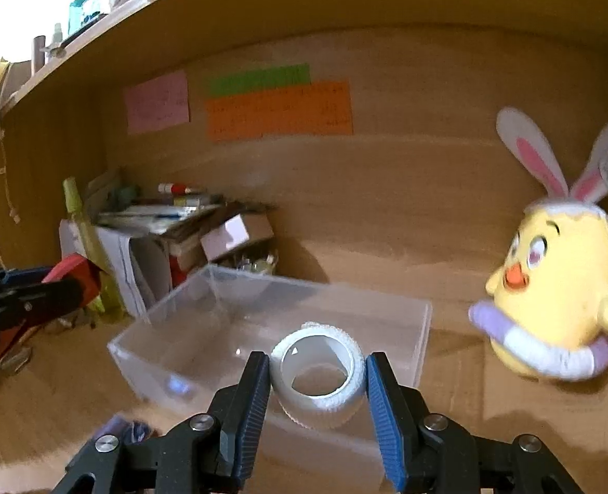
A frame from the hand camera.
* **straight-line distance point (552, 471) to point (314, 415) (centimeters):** 8.3
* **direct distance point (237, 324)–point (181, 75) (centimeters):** 37.1
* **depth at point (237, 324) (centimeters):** 38.4
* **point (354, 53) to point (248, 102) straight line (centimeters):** 15.1
